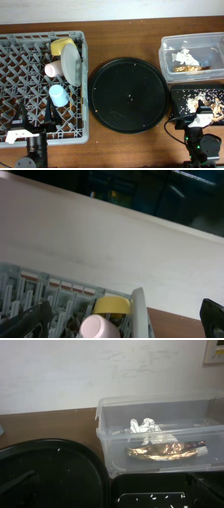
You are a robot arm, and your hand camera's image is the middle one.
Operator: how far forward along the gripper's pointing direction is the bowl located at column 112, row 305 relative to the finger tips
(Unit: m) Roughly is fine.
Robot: 0.24 m more.
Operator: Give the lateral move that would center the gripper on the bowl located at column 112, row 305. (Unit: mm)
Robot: Just about 41 mm left.
